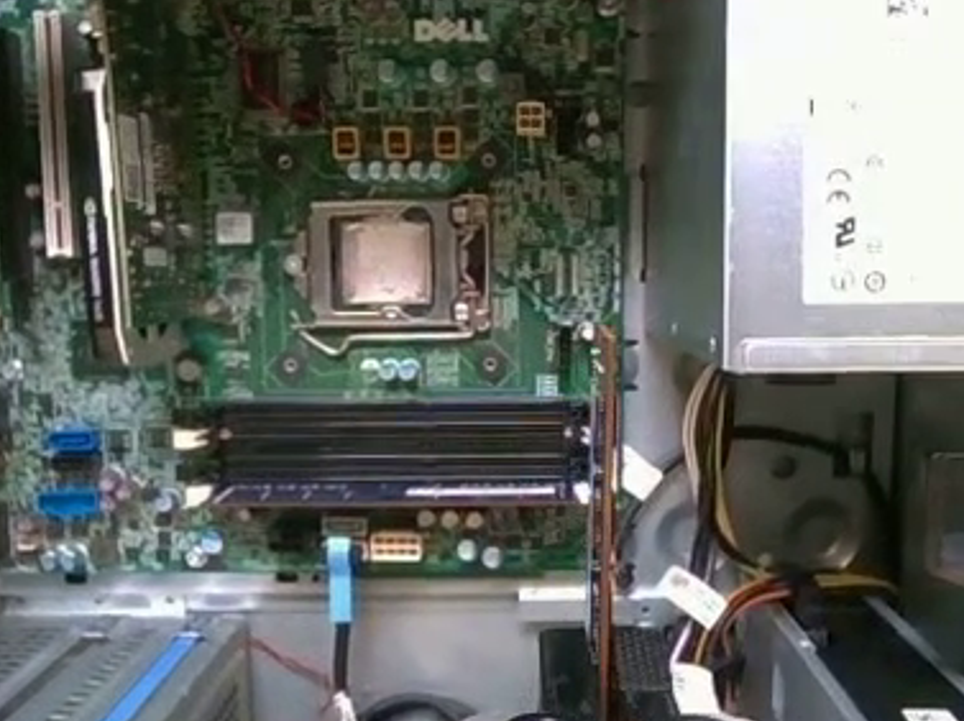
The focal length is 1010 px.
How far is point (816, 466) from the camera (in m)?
0.396
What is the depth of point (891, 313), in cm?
23.6
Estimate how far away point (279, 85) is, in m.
0.368
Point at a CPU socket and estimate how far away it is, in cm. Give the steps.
Location: (397, 269)
Endpoints: (303, 279), (489, 270)
Size in the image = √((489 - 303)² + (279 - 270)²) = 186 px
Physical size ≈ 6.9 cm
Depth = focal length × physical size / size in the image = 1010 × 6.9 / 186 = 37.5 cm
